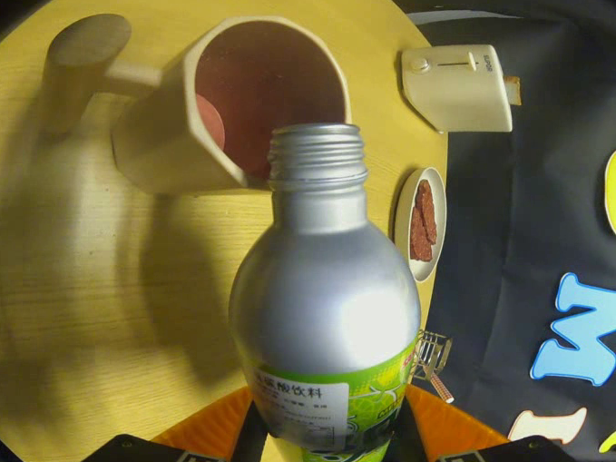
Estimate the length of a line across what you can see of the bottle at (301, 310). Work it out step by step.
Physical size ≈ 5.8 cm
Opposite edges: (232, 333), (412, 274)
Size in pixels = √((412 - 232)² + (333 - 274)²) = 189 px
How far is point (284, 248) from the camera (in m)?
0.079
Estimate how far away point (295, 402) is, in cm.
8.6
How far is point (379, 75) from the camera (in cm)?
34.9
